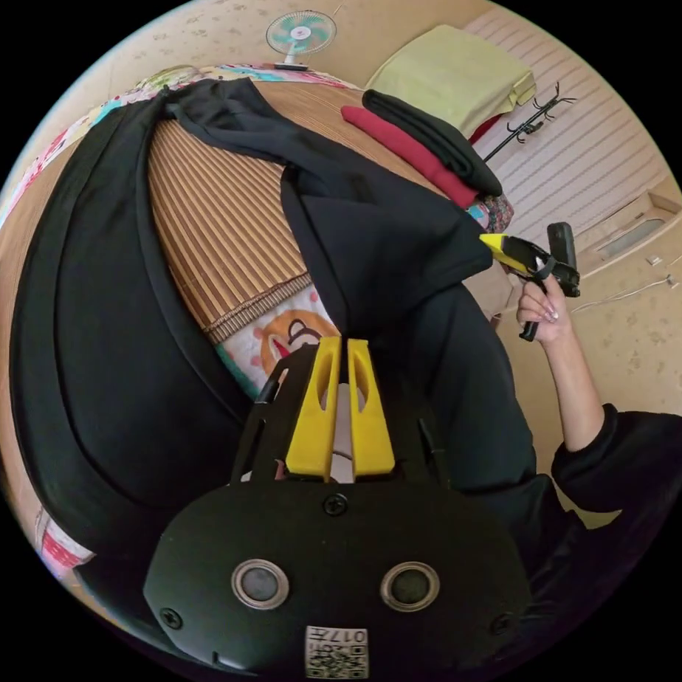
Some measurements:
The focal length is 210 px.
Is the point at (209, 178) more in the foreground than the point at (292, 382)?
No.
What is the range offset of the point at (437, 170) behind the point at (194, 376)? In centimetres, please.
20.1
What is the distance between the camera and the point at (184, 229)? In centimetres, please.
13.2
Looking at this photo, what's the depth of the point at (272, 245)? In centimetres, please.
15.9
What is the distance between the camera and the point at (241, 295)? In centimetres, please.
14.1
